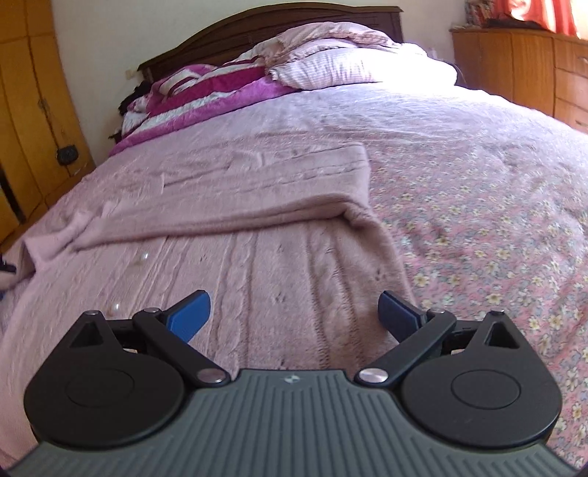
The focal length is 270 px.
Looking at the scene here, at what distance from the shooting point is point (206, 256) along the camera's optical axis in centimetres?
24.6

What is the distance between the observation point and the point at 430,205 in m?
0.240

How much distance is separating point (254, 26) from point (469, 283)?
7.169 ft

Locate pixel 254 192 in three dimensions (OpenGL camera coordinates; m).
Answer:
(-0.040, 0.043, -0.304)

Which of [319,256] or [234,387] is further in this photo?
[319,256]

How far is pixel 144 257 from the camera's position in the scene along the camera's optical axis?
262mm

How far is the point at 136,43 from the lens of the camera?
168.5 cm

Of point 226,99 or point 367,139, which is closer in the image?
point 367,139

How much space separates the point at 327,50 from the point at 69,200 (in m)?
1.256

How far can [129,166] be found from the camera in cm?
80.7

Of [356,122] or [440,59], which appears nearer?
[356,122]

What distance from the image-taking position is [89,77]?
70.74 inches

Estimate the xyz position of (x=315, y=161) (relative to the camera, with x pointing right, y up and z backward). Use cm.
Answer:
(3.2, 8.7, -34.2)

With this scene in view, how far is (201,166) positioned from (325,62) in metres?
0.949

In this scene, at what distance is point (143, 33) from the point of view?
1642mm

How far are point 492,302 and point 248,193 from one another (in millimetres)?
259

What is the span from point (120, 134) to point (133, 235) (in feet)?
6.645

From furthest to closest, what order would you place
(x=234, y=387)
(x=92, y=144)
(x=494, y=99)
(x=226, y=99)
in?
(x=92, y=144), (x=226, y=99), (x=494, y=99), (x=234, y=387)

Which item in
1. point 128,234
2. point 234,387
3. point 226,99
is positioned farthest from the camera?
point 226,99

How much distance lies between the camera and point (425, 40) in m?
1.664

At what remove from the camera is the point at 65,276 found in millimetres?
270

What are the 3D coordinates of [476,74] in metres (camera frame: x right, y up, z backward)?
(1.416, 1.185, -1.491)

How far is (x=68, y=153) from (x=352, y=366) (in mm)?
2798
